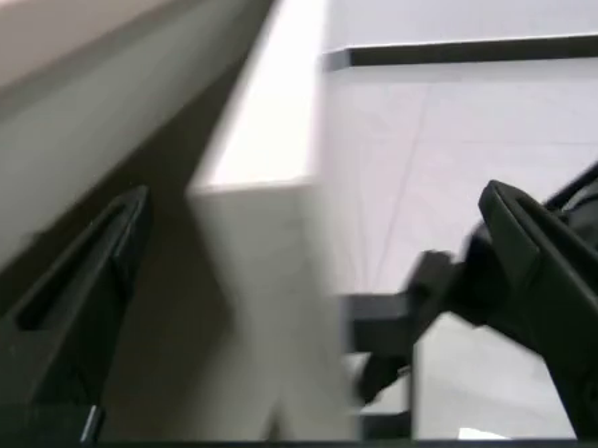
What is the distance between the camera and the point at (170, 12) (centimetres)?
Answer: About 21.8 centimetres.
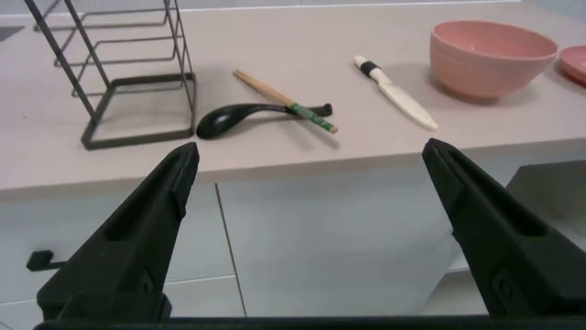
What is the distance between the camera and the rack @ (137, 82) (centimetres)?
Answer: About 43.7 centimetres.
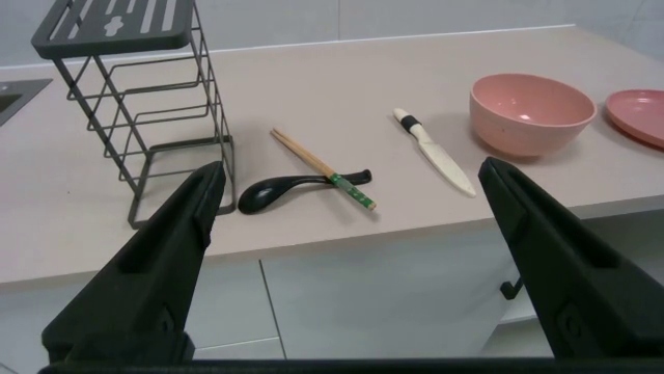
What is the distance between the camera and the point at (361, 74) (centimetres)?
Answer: About 66.9 centimetres.
